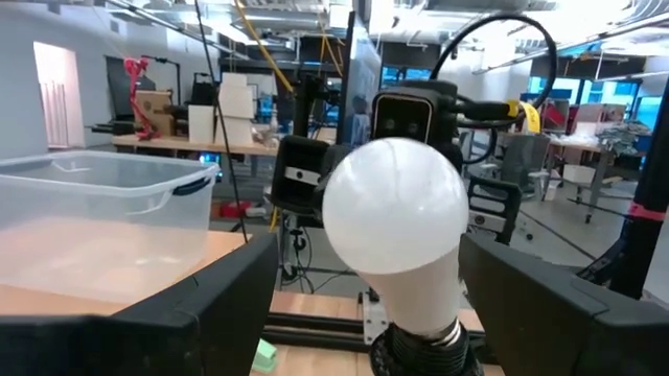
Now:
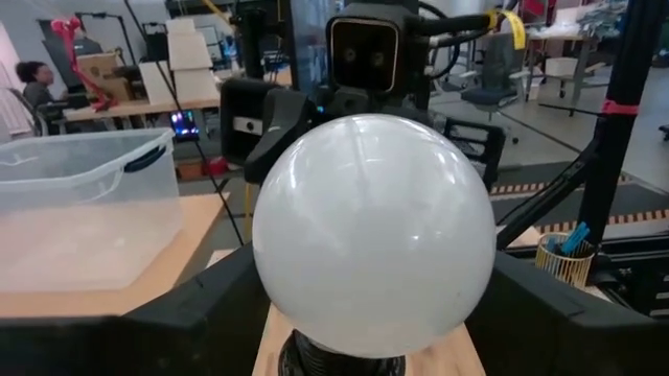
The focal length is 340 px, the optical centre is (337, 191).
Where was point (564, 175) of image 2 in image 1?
[590, 269]
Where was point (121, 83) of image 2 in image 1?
[167, 119]
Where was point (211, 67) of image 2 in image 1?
[251, 119]
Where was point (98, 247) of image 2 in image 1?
[128, 260]
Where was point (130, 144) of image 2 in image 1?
[181, 170]
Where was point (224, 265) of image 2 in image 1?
on the gripper
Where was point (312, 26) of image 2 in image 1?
[359, 98]
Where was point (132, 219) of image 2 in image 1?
[164, 240]
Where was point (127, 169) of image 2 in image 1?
[175, 192]
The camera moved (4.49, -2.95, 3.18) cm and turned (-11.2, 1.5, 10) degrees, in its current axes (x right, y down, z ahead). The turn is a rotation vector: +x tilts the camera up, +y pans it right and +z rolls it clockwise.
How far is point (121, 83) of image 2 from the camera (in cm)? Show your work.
Match in image 1: (167, 119)
Lens distortion: small
With the camera's turn undone = (167, 119) rotated by (11.2, -1.5, -10) degrees = (129, 79)
Disparity in x = 129 - 121 = 8 px, too small to triangulate
Depth ≈ 222.4 cm
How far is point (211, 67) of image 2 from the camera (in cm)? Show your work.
Match in image 1: (251, 119)
Lens distortion: small
With the camera's turn undone = (251, 119) rotated by (11.2, -1.5, -10) degrees = (218, 64)
Disparity in x = 218 - 211 = 7 px, too small to triangulate
Depth ≈ 213.5 cm
